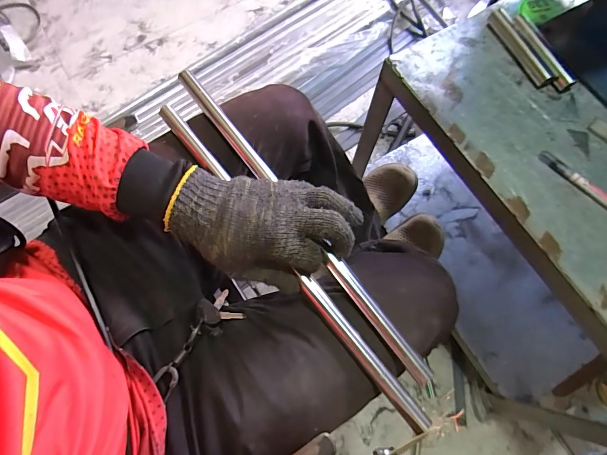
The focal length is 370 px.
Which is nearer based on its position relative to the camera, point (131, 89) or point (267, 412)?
point (267, 412)

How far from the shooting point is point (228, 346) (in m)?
0.376

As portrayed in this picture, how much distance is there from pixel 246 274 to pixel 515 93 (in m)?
0.442

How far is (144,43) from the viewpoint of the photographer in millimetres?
1173

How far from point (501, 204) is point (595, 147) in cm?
15.1

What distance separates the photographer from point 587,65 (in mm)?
510

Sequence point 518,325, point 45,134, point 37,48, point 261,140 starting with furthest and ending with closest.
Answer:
point 37,48 → point 518,325 → point 261,140 → point 45,134

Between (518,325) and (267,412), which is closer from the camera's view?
(267,412)

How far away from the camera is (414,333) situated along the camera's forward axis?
0.369 meters

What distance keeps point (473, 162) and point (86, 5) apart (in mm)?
1384

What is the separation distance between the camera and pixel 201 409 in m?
0.346

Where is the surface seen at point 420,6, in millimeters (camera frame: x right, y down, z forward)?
(384, -728, 1200)

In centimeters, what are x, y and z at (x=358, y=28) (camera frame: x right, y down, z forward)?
(17.5, -63.5, 116.2)

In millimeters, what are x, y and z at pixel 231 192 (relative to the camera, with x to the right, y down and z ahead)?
(-66, -32, 336)

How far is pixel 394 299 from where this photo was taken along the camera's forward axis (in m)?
0.373

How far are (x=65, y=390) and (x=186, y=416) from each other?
0.390 ft

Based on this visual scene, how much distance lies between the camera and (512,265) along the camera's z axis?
834 mm

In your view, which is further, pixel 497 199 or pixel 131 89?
pixel 131 89

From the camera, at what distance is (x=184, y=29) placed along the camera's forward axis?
1.178 meters

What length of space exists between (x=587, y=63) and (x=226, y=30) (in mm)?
1015

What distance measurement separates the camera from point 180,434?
340mm

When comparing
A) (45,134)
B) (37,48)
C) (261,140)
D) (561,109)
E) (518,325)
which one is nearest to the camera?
(45,134)

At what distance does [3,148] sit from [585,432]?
0.808m
